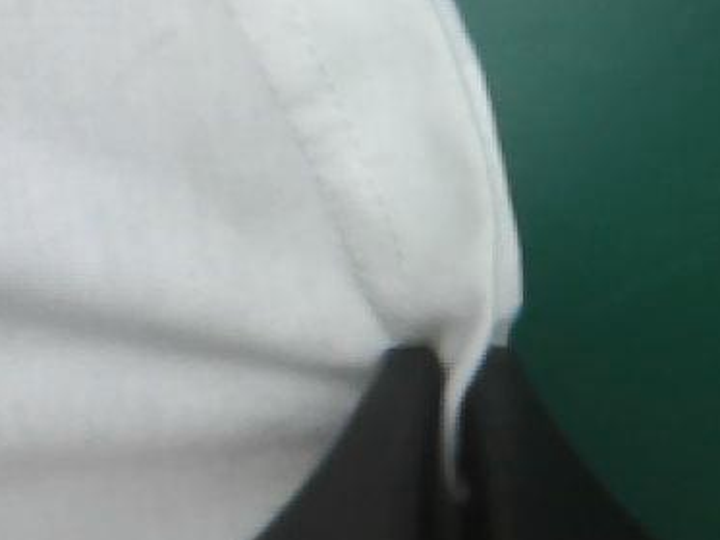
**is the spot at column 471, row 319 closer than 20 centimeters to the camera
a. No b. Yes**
b.

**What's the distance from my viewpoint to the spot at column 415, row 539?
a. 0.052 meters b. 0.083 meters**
b.

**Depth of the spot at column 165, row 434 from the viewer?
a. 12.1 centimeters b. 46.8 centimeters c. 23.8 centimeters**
a.

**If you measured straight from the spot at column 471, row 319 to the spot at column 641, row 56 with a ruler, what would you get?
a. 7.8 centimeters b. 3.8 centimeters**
b.

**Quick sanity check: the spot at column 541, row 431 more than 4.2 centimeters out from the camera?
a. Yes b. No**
a.

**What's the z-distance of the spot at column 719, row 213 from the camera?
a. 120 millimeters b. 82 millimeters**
a.

